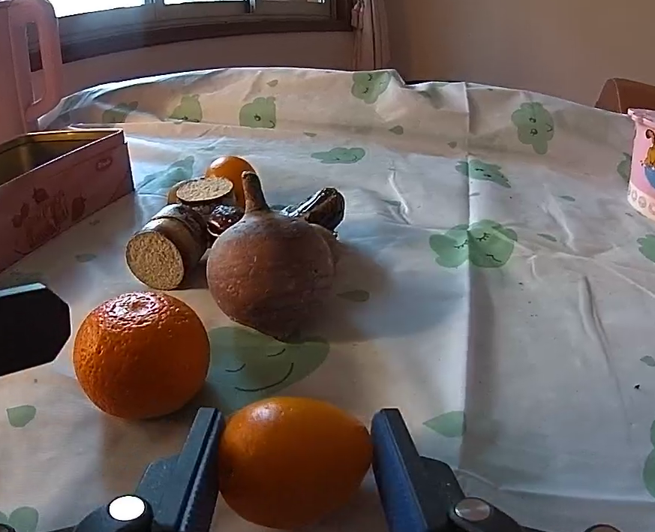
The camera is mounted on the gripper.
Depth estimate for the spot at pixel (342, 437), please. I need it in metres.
Its depth is about 0.100 metres.

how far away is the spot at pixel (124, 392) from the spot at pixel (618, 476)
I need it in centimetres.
Looks like 15.7 centimetres.

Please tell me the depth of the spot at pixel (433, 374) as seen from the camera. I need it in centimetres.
About 15.6 centimetres from the camera.

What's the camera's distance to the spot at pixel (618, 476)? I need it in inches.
The depth is 4.6 inches.

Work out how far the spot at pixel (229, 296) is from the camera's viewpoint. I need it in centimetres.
16.5 centimetres, roughly.

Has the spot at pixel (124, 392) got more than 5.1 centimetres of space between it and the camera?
yep

